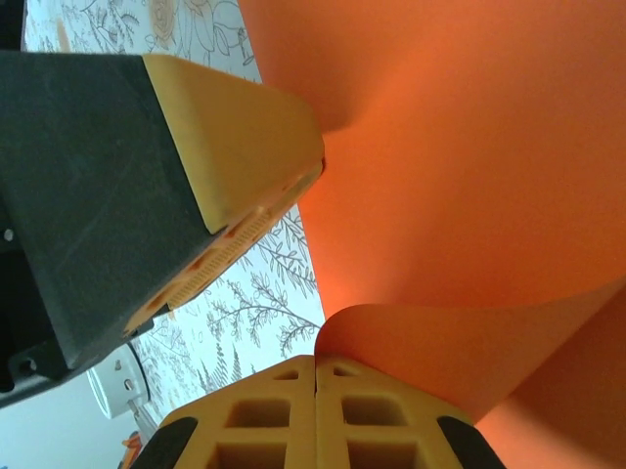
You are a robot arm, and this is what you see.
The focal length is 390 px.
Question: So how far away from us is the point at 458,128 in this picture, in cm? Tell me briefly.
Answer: Depth: 7.7 centimetres.

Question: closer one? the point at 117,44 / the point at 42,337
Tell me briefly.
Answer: The point at 42,337 sits closer.

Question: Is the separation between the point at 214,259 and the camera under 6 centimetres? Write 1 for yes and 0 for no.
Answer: 0

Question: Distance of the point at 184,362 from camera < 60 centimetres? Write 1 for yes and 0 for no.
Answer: 1

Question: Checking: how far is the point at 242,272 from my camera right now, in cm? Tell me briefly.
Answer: I'd estimate 17.3 centimetres.

